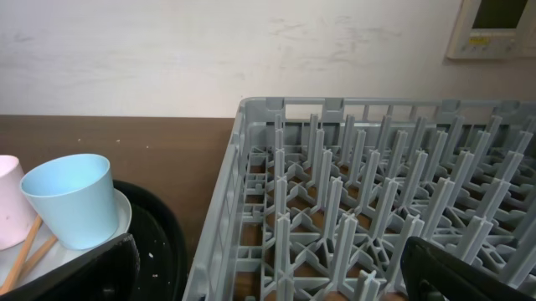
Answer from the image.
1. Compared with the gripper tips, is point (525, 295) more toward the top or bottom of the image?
Point (525, 295) is nearer the bottom of the image than the gripper tips.
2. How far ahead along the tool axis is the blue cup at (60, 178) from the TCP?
It's 18.1 centimetres.
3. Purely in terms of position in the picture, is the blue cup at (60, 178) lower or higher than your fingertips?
In the picture, the blue cup at (60, 178) appears higher than the fingertips.
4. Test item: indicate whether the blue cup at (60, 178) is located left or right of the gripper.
Hmm, left.
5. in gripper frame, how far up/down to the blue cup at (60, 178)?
Move the gripper 8.0 centimetres down.
